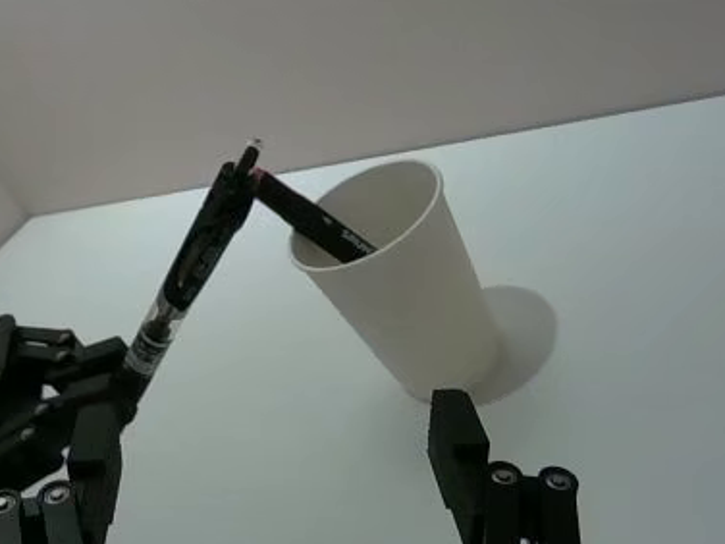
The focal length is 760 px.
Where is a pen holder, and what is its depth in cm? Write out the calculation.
Position in the image: (411, 298)
Edges: (336, 308), (469, 260)
Size in the image = √((469 − 336)² + (308 − 260)²) = 141 px
Physical size ≈ 7.2 cm
Distance from the camera = focal length × physical size ÷ size in the image = 760 × 7.2 ÷ 141 = 38.8 cm
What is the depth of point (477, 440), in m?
0.15
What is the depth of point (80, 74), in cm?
82.4
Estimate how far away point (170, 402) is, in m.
0.56
